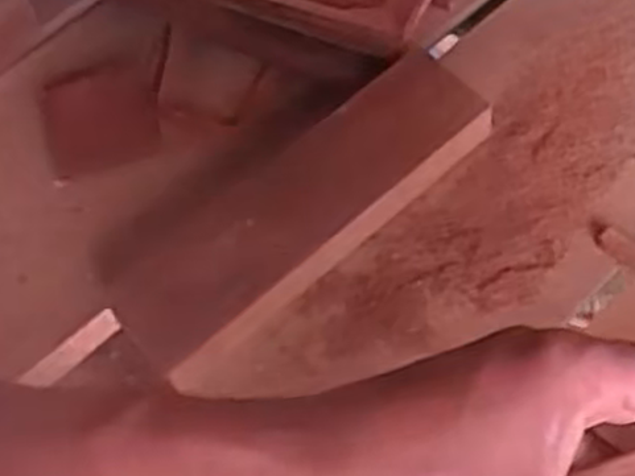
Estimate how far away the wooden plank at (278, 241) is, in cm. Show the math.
Edge pixels: (132, 344), (449, 71)
Real span ≈ 26.5 cm
Span in pixels = √((449 - 132)² + (344 - 71)²) = 418 px
Focal length ≈ 980 px
Distance = focal length · real span / span in pixels = 980 · 26.5 / 418 = 62.1 cm
